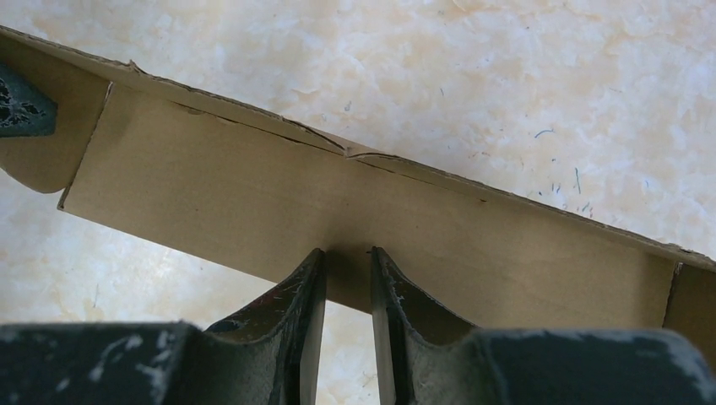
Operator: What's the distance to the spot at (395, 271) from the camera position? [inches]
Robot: ~4 in
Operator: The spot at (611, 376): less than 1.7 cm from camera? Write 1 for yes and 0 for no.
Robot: 0
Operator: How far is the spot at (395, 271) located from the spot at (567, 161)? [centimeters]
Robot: ~30 cm
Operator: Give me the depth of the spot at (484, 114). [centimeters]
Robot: ~35 cm
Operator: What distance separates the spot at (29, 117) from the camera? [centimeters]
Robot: ~12 cm
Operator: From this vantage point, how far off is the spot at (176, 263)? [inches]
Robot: ~13 in
